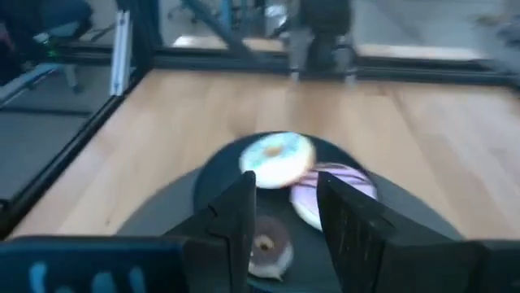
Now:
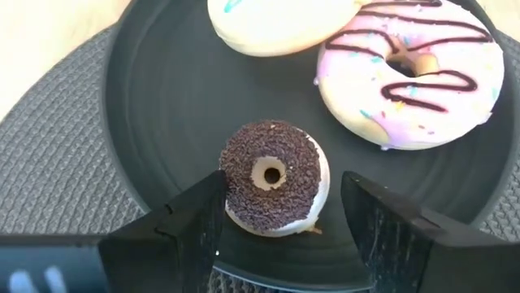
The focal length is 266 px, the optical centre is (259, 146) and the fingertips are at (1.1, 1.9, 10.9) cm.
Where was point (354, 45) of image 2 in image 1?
[310, 184]
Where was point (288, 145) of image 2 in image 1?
[274, 226]
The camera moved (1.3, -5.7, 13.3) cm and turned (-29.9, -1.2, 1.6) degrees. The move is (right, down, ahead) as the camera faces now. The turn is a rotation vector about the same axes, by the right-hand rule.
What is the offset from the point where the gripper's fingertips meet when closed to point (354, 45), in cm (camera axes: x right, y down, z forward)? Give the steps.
Match in image 1: (310, 184)
Lens distortion: small
Without the rotation = (310, 184) rotated by (29.9, 1.2, -1.6) degrees = (319, 38)
Shift in x = 319 - 354 = -35 px
Pixels from centre = 319 - 259 = 60 px
Depth = (focal length * move right - pixels from centre * move ahead) / shift = (266 * 1.3 - 60 * 13.3) / (-35) = (345.8 - 798) / (-35) = -452.2 / (-35) = 12.9 cm
Right of the camera = (x - centre x) * depth / focal length = (354 - 259) * 12.9 / 266 = 4.6 cm
Down from the camera = (y - centre y) * depth / focal length = (45 - 146) * 12.9 / 266 = -4.9 cm
Offset = (right, down, depth) - fingertips = (4.6, -4.9, 12.9) - (1.1, 1.9, 10.9) = (3.5, -6.8, 2.0) cm
Between the fingers? no
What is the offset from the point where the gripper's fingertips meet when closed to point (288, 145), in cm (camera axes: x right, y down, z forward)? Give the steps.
Match in image 1: (274, 226)
Lens distortion: small
Without the rotation = (274, 226) rotated by (29.9, 1.2, -1.6) degrees = (280, 83)
Shift in y = 83 - 145 = -62 px
Pixels from centre = 83 - 146 = -63 px
Depth = (focal length * move down - pixels from centre * move ahead) / shift = (266 * (-5.7) - (-63) * 13.3) / (-62) = (-1516.2 - (-837.9)) / (-62) = -678.3 / (-62) = 10.9 cm
Right of the camera = (x - centre x) * depth / focal length = (288 - 259) * 10.9 / 266 = 1.2 cm
Down from the camera = (y - centre y) * depth / focal length = (145 - 146) * 10.9 / 266 = 0.0 cm
Offset = (right, down, depth) - fingertips = (1.2, 0.0, 10.9) - (1.1, 1.9, 10.9) = (0.1, -1.9, 0.0) cm
Between the fingers? maybe
